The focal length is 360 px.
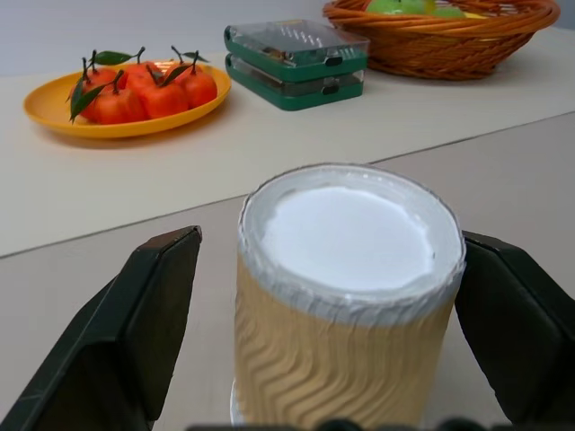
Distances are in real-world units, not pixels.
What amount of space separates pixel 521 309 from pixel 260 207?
0.06 metres

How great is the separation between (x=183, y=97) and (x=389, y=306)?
1.005ft

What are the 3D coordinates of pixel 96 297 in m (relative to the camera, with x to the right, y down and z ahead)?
(-0.035, 0.015, 0.064)

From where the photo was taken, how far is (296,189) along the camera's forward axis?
3.95 inches

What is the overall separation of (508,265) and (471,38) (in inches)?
15.33

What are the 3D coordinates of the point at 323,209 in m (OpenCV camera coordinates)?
(0.010, -0.002, 0.094)

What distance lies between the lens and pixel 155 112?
30.9cm

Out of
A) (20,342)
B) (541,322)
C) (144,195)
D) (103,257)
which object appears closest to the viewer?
(541,322)

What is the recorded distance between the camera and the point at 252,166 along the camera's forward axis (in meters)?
0.27

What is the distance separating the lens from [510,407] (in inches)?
2.68

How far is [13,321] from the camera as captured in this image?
0.520 ft

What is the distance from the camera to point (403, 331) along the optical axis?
0.232 ft

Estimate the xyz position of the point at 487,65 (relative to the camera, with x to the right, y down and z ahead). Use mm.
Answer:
(240, -182, 417)

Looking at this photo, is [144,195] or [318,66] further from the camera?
[318,66]

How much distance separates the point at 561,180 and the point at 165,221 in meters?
0.27

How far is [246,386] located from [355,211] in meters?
0.06

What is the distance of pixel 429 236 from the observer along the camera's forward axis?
81mm

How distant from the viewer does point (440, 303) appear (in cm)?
7.1

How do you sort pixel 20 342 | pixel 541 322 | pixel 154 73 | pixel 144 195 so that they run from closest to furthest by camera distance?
pixel 541 322 → pixel 20 342 → pixel 144 195 → pixel 154 73

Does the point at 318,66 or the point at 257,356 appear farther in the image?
the point at 318,66

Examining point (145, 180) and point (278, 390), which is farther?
point (145, 180)

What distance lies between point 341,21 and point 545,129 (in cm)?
25.0

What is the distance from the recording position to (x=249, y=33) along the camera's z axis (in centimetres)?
40.3
